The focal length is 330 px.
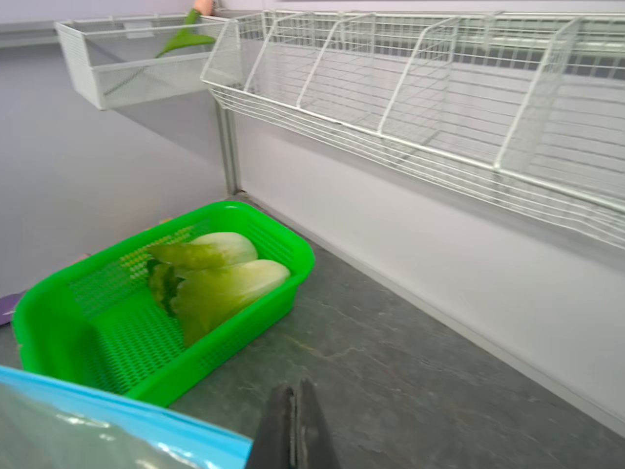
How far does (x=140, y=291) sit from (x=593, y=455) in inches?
25.38

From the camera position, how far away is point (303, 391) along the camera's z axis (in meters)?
0.10

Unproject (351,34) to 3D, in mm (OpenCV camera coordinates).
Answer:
(54, -267, 462)

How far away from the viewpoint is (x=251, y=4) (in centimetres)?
58.8

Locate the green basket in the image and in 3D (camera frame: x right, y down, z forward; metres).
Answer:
(289,243), at (-0.039, 0.011, 0.539)

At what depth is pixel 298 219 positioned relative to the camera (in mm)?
760

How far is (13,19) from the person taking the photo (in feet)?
1.49

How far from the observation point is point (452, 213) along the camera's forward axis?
0.50 m

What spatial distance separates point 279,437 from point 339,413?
38.3 centimetres

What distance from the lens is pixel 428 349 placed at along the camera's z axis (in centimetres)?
49.9

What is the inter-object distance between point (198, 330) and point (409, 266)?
0.36m

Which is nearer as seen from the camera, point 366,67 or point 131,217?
point 366,67

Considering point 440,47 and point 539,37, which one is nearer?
point 539,37

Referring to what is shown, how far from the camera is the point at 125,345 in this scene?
480 millimetres

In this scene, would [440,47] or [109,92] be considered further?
[109,92]

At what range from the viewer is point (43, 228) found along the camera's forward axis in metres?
0.59

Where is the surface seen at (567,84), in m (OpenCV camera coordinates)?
(0.254, -0.141, 0.342)

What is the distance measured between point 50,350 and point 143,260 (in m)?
0.17
